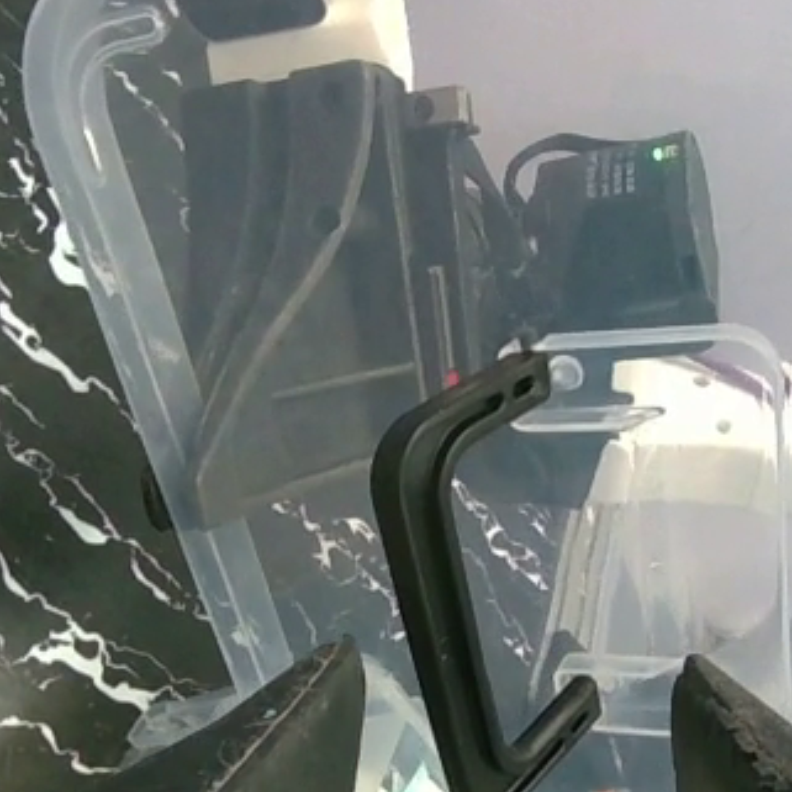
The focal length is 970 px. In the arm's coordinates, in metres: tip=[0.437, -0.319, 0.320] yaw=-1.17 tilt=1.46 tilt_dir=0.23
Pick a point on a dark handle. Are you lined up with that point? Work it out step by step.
Dark handle: at (492, 771)
Where the gripper would land if lowered vertically: (455, 664)
Error right in the picture ≈ 0.024 m
Error up in the picture ≈ -0.010 m
Picture right, in the arm's axes = (cos(yaw), sin(yaw)) = (cos(-1.17), sin(-1.17)) = (0.390, -0.921)
Picture up, in the arm's axes = (-sin(yaw), cos(yaw)) = (0.921, 0.390)
Move = error right · picture right + error up · picture up = 0.024 · (0.390, -0.921) + (-0.010) · (0.921, 0.390) = (0.000, -0.026) m
New position = tip + move = (0.437, -0.319) + (0.000, -0.026) = (0.437, -0.345) m
Distance to move = √(0.000² + (-0.026)²) = 0.026 m
Lined up (within 0.02 m)? 0.026 ≥ 0.02, so no
